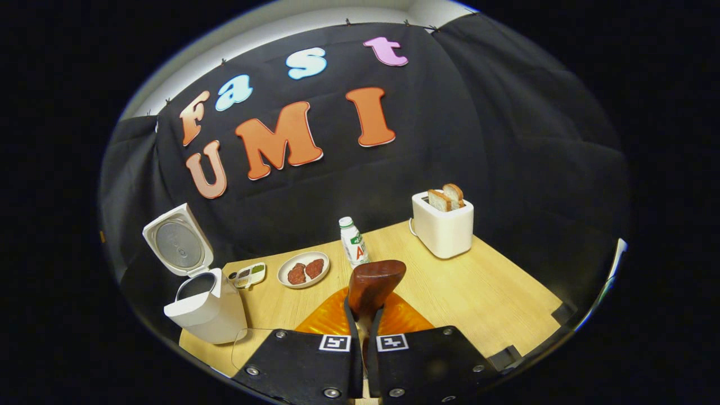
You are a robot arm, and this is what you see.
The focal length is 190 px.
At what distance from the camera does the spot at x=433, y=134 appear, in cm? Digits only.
70.5
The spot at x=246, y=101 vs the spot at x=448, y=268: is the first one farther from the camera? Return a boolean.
True
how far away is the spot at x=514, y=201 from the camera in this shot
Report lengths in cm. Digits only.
59.8
